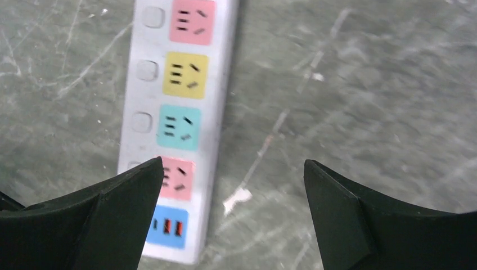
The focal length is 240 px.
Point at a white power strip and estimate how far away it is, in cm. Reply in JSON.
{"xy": [183, 28], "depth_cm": 19.0}
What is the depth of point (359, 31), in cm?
20.9
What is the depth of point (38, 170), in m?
0.243
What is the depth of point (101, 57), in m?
0.229
